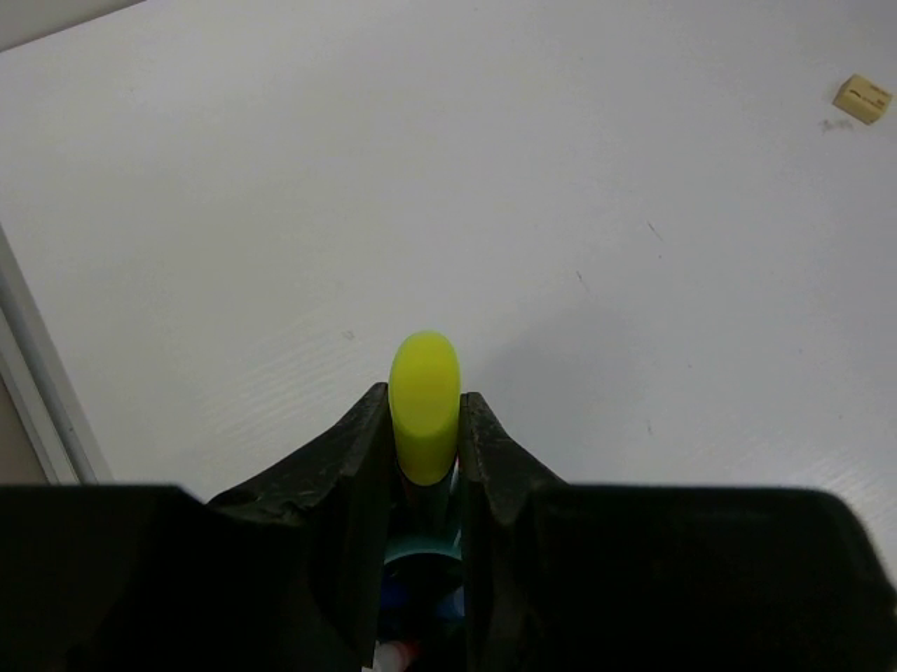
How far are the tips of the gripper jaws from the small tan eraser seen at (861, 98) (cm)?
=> 44.1cm.
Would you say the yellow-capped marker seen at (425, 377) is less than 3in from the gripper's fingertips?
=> Yep.
